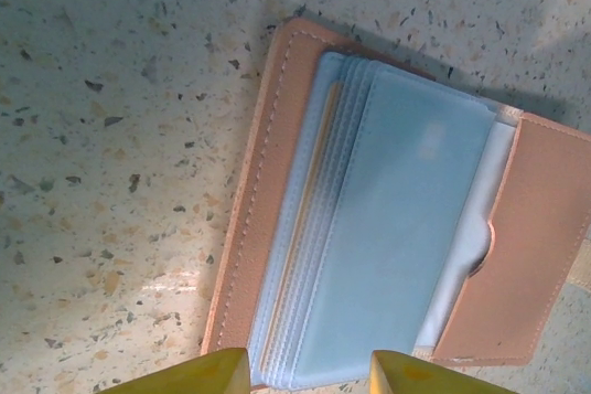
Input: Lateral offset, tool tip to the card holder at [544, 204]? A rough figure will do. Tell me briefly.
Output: About 4 inches right.
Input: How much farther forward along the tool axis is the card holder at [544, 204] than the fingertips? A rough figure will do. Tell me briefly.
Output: Around 3 inches forward.
